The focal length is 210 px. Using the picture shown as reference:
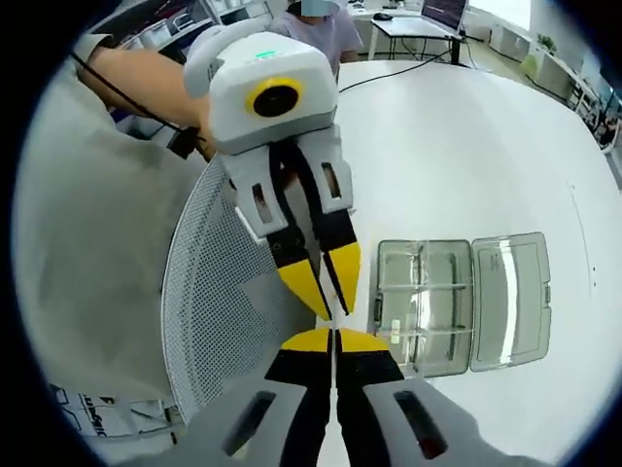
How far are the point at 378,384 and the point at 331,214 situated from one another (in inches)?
3.92

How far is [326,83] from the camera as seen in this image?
8.2 centimetres

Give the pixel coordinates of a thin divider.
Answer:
(335, 316)

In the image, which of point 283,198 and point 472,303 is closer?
point 283,198

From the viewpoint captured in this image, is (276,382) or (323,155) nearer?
(276,382)

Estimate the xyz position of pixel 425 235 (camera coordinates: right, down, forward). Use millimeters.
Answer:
(141, -1, 270)

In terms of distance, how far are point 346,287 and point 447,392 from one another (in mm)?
245

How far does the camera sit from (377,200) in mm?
306

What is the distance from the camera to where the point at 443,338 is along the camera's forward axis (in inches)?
8.44

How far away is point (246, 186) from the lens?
0.122m

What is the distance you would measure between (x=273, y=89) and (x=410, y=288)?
0.260 m

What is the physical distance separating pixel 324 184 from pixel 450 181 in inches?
10.47

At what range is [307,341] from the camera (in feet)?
0.286

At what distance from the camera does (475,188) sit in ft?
0.889

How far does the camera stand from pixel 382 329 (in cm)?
24.1

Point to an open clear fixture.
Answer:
[457,304]

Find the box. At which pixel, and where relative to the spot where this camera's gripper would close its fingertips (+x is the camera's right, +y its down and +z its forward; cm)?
(423,306), offset (11.5, 3.7, 10.9)

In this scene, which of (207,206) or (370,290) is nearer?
(207,206)

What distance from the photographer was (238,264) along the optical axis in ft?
0.779

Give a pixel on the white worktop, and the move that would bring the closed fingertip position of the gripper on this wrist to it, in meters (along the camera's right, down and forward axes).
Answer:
[467,145], offset (0.263, -0.233, 0.172)

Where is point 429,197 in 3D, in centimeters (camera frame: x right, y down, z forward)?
(15.9, -6.2, 28.7)
